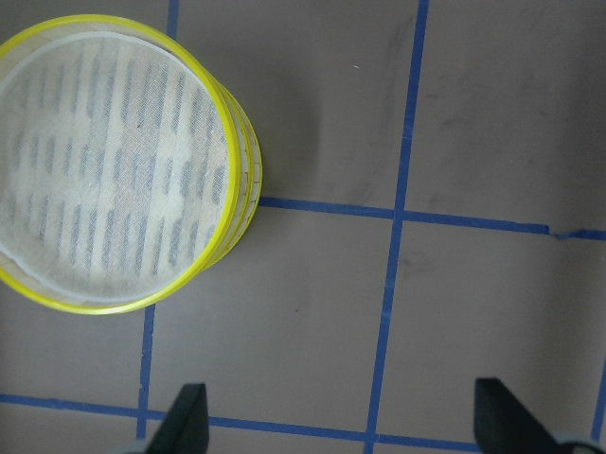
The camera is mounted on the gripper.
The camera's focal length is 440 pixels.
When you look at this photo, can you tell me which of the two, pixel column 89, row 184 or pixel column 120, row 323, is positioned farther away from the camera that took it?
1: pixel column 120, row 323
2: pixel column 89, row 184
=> 1
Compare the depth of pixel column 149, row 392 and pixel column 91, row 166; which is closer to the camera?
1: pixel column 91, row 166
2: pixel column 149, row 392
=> 1
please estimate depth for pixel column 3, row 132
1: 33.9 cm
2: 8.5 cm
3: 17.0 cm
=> 1
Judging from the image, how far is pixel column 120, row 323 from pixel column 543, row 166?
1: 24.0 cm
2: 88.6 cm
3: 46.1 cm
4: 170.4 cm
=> 3
